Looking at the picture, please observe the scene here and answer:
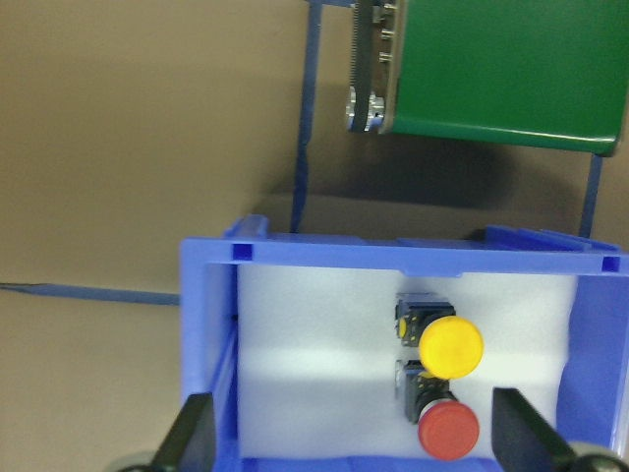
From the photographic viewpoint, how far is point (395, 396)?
1.151 ft

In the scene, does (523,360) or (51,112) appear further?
(523,360)

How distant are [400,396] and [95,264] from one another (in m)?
0.253

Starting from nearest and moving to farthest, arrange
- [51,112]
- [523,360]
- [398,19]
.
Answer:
[398,19], [51,112], [523,360]

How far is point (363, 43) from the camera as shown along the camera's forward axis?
0.290 metres

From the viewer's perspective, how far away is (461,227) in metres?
0.367

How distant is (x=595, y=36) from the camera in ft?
0.932

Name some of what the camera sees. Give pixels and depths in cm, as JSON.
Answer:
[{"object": "yellow button", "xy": [450, 346], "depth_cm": 26.8}, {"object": "red button", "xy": [448, 429], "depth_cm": 27.4}]

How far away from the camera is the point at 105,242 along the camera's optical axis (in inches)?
13.72

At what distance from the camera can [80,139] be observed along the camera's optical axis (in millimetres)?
337

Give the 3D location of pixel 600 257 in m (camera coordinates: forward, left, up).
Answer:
(0.231, -0.143, -0.012)

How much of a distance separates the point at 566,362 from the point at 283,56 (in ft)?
1.057

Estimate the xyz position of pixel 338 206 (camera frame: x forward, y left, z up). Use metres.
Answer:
(0.358, -0.014, 0.021)

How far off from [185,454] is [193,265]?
11.6cm

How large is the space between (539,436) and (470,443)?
18.2 centimetres

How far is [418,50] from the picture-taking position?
10.95 inches

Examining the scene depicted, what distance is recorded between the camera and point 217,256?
0.219 meters

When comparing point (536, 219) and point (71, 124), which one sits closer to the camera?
point (71, 124)
